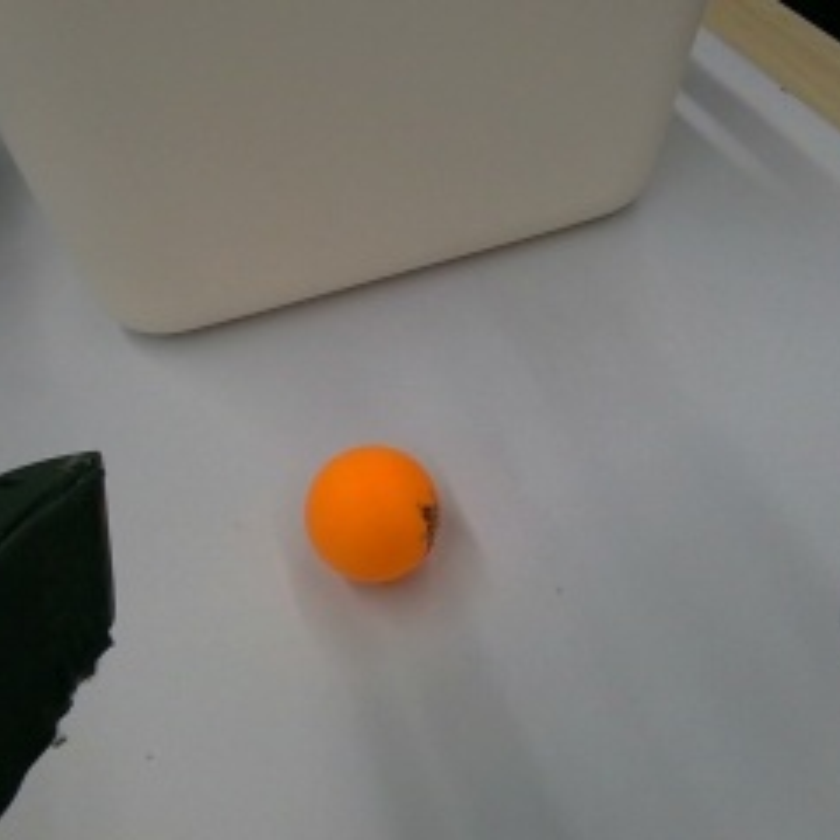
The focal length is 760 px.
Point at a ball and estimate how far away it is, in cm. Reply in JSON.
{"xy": [369, 512], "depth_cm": 21.1}
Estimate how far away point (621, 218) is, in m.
0.335
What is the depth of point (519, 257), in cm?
32.2
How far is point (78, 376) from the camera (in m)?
0.291
